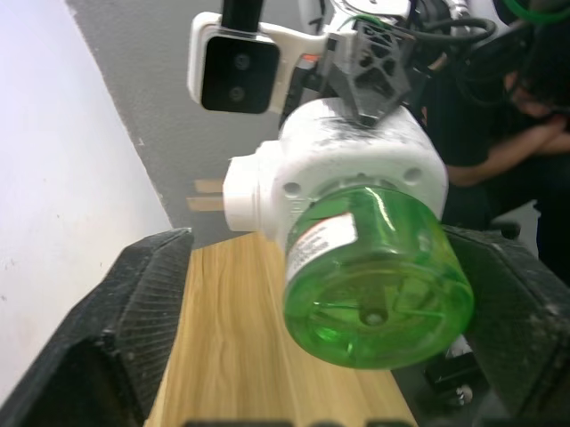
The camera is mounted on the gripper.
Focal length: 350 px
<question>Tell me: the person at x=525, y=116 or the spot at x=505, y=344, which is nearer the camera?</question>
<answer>spot at x=505, y=344</answer>
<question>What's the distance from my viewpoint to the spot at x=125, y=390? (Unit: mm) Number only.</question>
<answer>62</answer>
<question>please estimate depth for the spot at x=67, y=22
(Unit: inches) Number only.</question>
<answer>23.3</answer>
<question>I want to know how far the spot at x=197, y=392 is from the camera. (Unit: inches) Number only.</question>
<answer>14.7</answer>
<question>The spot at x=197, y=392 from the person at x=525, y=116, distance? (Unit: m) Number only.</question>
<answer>0.935</answer>
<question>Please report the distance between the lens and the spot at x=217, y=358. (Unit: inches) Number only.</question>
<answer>15.9</answer>
